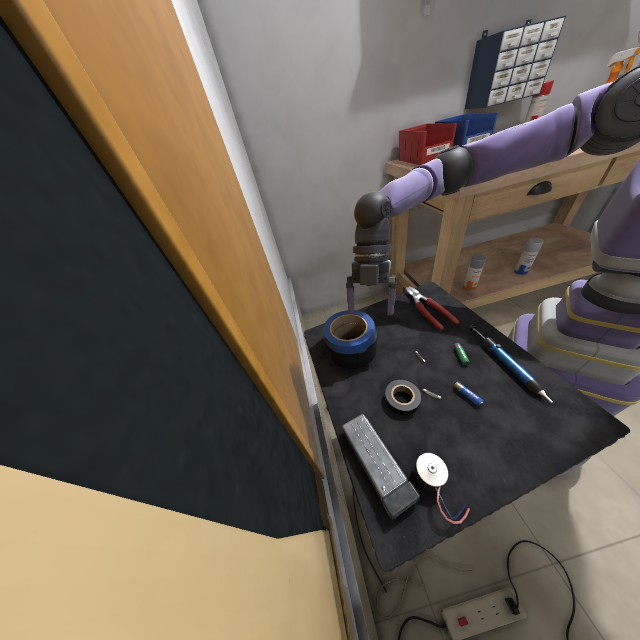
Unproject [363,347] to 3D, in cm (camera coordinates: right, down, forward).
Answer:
(9.0, 5.7, 46.8)

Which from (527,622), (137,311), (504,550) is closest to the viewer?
(137,311)

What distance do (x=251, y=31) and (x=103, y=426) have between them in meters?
1.391

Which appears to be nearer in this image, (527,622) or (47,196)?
(47,196)

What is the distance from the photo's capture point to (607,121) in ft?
1.115

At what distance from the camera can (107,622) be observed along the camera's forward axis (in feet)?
0.217

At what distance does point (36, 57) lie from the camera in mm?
93

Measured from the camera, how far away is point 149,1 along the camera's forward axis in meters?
0.252

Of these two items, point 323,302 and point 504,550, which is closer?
point 504,550

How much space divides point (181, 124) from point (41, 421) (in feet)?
1.004

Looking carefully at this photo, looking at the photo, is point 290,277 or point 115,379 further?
point 290,277

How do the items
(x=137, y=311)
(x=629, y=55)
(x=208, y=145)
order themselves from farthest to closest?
(x=629, y=55)
(x=208, y=145)
(x=137, y=311)

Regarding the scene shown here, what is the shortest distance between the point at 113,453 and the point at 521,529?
1.216 meters

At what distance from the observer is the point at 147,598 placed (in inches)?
3.10

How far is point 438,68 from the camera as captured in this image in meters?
1.039

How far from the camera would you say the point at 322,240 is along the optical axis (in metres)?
1.445

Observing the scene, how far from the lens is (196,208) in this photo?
21.9 centimetres

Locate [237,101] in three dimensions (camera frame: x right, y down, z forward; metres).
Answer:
(-0.354, -0.938, 0.974)

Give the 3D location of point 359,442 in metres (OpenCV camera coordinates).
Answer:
(0.064, 0.199, 0.369)

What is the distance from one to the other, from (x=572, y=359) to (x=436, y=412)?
0.488 m

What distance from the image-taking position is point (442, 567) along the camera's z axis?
0.739 m

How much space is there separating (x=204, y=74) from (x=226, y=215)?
0.473 metres

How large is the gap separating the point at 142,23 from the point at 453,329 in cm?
65.0
